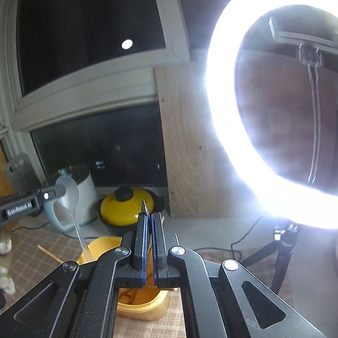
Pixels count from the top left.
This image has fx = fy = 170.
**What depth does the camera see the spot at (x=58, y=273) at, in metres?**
It's roughly 0.052 m from the lens.

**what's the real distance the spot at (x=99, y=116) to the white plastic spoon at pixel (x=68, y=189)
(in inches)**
About 14.0 in apart.

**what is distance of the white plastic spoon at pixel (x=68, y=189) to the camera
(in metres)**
0.218 m or so.

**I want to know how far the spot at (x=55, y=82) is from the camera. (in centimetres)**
39.5 cm.

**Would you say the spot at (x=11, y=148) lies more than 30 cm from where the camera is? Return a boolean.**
True

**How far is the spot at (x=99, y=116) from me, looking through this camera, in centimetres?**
Around 50.0 cm.

